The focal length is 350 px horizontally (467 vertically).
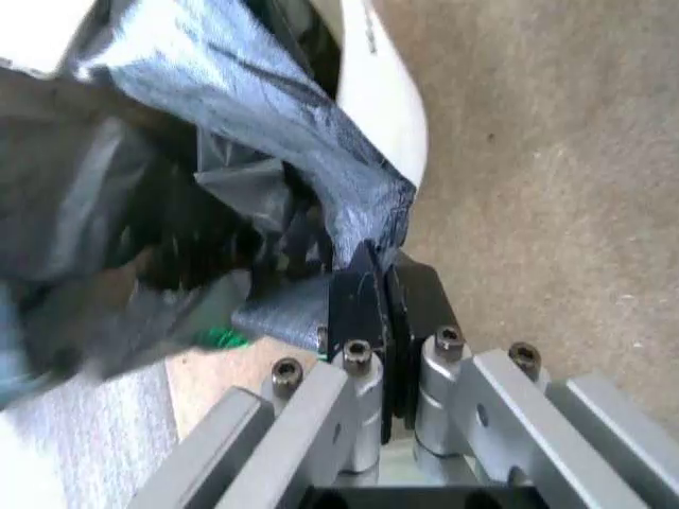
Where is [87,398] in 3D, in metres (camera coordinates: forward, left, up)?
(0.906, 0.662, -0.288)

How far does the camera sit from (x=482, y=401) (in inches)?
2.98

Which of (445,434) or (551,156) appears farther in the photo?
(551,156)

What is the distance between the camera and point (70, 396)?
954mm

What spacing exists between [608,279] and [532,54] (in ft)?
0.656

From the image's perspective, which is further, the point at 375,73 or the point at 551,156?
the point at 551,156

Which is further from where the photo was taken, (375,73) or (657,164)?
(657,164)

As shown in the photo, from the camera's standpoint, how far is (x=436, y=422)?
0.298 feet

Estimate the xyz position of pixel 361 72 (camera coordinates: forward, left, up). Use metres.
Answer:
(0.230, -0.017, 0.091)

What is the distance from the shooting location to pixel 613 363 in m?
0.347

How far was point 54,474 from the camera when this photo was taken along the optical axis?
0.998 m

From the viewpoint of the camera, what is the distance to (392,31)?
0.472 metres

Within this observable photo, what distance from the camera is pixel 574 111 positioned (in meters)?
0.365

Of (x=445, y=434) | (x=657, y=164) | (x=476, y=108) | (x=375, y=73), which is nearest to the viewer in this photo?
(x=445, y=434)

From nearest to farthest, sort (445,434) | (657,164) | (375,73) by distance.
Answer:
(445,434) < (375,73) < (657,164)

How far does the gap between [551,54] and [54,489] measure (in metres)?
1.406

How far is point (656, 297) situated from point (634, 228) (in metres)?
0.053

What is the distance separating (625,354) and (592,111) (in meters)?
0.189

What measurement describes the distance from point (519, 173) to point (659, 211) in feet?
0.415

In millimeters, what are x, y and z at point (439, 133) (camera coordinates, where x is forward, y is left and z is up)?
(438, -131, 116)

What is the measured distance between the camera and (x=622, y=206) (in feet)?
1.130

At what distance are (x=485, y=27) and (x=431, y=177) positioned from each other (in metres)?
0.145

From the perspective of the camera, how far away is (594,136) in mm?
356
